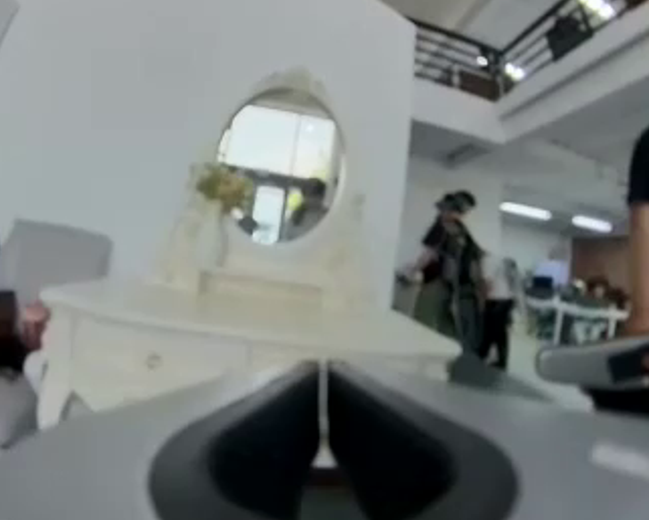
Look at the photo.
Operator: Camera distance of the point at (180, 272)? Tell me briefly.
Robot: Approximately 839 millimetres.
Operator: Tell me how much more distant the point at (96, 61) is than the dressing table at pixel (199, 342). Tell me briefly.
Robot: Around 257 millimetres, I think.
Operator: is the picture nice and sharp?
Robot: no, it's fairly soft and blurry all over.
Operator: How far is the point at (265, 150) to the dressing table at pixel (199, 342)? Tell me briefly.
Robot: Roughly 694 millimetres.
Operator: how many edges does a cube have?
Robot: 12 edges
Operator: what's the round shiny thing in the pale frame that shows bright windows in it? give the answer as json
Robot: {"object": "mirror"}
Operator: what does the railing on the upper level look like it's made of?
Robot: it looks like dark metal.
